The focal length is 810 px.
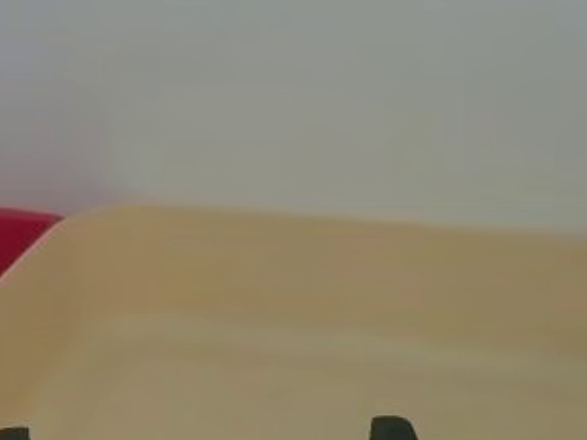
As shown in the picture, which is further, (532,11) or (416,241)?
(416,241)

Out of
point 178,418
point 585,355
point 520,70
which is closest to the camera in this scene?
point 178,418

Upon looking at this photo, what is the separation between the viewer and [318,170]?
1.495ft

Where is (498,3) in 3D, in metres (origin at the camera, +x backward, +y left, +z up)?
(-0.419, -0.098, 0.105)

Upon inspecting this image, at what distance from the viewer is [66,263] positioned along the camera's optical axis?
42.9 cm

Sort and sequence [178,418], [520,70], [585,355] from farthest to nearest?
[585,355] > [520,70] > [178,418]

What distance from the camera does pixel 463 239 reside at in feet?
1.483

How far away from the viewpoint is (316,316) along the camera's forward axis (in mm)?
471

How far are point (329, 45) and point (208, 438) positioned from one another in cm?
21.0

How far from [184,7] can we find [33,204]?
0.493 feet

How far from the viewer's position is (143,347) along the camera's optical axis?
458mm

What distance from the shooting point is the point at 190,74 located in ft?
1.448

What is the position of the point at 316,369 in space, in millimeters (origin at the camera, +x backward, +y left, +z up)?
(-453, -12, -84)

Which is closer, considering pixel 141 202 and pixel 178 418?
pixel 178 418

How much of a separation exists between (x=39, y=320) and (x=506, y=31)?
27.5 cm

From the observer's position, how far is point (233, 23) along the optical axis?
43.0 centimetres

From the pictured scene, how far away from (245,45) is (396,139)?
0.095 metres

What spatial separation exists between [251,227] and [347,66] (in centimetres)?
10.1

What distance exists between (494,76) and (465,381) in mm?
162

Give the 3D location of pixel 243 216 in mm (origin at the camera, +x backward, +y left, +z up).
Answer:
(-458, 29, 1)

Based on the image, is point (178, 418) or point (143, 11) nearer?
point (178, 418)

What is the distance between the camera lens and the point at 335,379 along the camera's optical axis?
44.6cm

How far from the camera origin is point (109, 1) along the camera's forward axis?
1.409 ft
